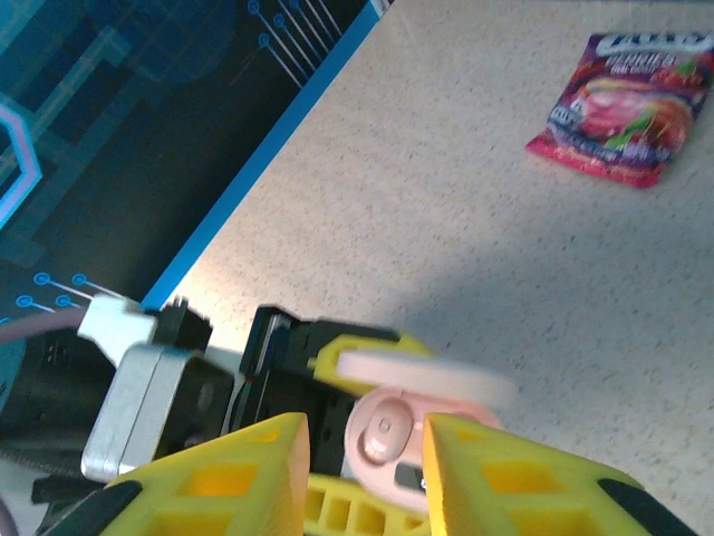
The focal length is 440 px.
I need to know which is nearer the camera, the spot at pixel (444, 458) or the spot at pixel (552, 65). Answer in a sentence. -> Weighing the spot at pixel (444, 458) against the spot at pixel (552, 65) for camera distance, the nearer is the spot at pixel (444, 458).
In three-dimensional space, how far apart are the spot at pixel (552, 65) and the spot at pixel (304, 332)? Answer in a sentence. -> The segment joining the spot at pixel (552, 65) and the spot at pixel (304, 332) has a length of 440 millimetres.
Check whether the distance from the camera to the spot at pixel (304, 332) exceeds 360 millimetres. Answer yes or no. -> No
